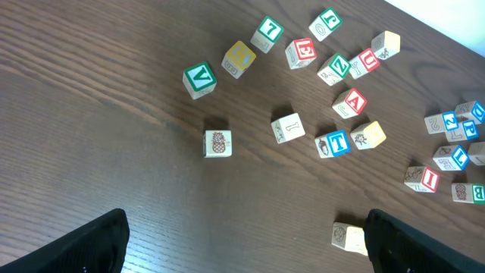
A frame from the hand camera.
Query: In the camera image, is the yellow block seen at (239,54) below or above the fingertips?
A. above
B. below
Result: A.
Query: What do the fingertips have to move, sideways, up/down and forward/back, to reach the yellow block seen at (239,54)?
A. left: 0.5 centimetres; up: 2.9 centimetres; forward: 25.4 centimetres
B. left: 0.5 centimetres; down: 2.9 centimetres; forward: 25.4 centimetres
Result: A.
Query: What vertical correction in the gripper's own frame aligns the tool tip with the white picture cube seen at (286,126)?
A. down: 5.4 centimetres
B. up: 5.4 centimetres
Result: A.
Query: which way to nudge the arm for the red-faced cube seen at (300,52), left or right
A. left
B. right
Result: B.
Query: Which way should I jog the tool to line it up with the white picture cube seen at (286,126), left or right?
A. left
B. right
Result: B.
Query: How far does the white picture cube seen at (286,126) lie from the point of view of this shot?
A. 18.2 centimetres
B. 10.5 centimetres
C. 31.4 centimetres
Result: C.
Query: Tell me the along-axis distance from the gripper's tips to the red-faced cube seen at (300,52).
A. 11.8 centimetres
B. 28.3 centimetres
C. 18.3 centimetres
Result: B.
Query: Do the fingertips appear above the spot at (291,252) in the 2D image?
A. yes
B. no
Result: A.
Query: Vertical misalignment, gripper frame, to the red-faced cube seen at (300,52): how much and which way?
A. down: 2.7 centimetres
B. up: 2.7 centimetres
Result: B.
